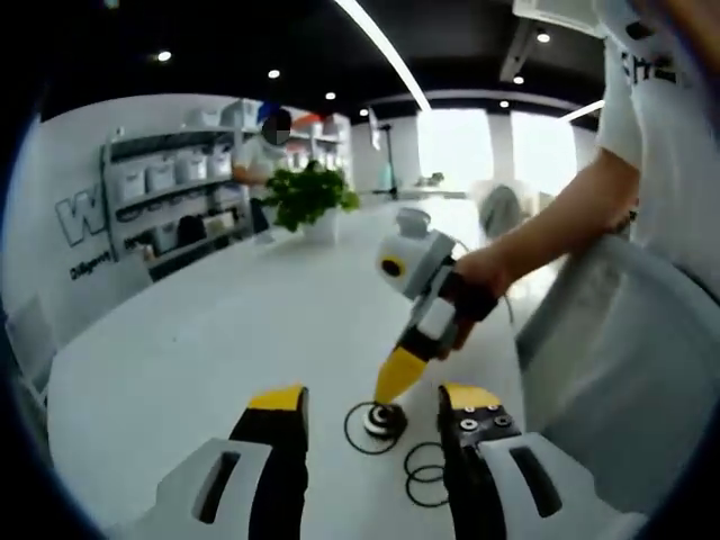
The estimated distance from the potted plant @ (309, 194) to the wheel @ (385, 419) is 30 inches.
From the spot at (510, 425) to the spot at (300, 140) it is 153 inches.
The depth of the spot at (466, 246) is 28 inches.
From the camera, the potted plant @ (309, 194) is more distant than the wheel @ (385, 419) by 23 inches.
